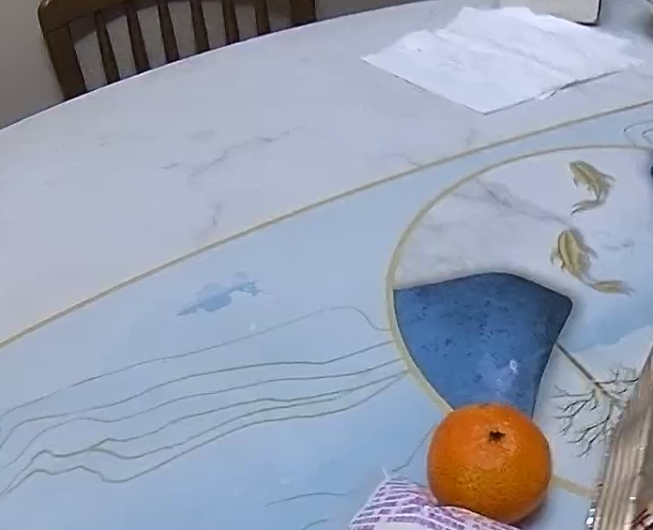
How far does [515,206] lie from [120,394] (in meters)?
0.20

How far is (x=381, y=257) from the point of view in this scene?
31.5 centimetres

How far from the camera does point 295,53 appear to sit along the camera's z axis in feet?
1.84

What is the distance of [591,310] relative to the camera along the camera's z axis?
0.27 m

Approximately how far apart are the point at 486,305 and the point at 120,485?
158mm

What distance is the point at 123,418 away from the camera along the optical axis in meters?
0.26

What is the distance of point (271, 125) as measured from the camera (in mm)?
450

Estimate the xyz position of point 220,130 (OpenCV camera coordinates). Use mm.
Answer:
(-71, -89, 457)

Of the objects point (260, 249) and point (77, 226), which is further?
point (77, 226)

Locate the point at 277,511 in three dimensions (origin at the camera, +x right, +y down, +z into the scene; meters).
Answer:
(-0.017, 0.077, 0.214)

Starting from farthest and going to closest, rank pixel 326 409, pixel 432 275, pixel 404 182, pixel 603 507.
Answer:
1. pixel 404 182
2. pixel 432 275
3. pixel 326 409
4. pixel 603 507

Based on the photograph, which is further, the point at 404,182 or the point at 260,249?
the point at 404,182

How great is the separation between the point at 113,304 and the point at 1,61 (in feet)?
3.17

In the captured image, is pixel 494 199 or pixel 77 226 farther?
pixel 77 226

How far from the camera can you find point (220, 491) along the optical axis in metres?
0.22

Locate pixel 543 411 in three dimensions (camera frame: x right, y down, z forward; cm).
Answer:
(7.4, 5.0, 22.9)

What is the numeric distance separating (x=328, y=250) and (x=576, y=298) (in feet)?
0.37

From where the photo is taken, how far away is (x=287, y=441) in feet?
0.78

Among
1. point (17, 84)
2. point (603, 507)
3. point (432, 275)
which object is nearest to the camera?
point (603, 507)

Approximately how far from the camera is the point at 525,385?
0.790 ft

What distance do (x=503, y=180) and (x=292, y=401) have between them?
0.17 meters

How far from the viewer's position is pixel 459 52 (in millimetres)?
513

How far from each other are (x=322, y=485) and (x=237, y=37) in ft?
3.65
